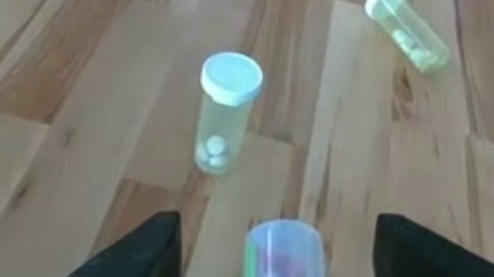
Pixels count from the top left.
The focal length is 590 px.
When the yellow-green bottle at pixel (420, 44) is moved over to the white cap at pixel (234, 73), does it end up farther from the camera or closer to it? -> closer
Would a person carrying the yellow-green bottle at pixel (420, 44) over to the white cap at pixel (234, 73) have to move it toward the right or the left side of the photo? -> left
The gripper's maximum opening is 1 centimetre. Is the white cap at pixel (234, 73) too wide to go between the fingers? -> yes
